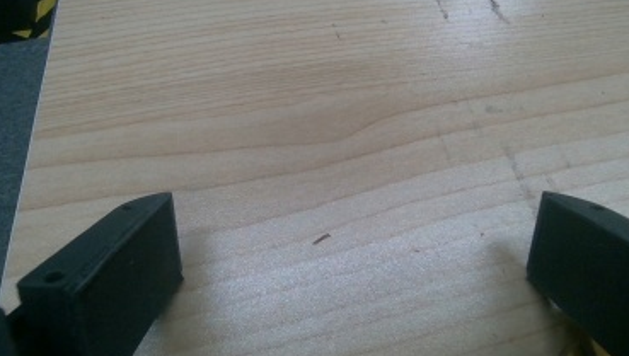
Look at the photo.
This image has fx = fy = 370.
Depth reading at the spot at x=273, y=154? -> 11.5 cm
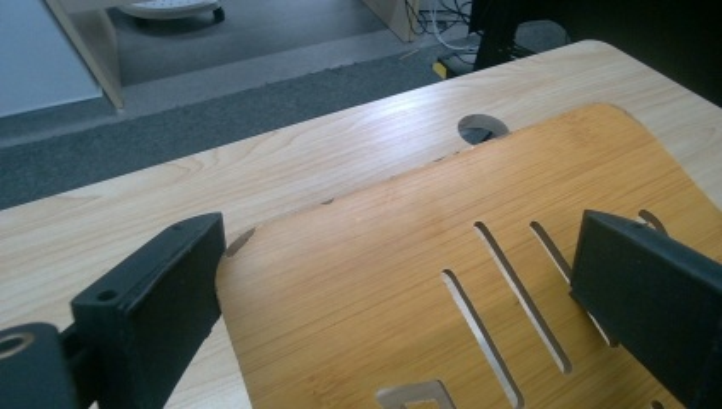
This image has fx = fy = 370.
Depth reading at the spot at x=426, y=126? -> 35.5 cm
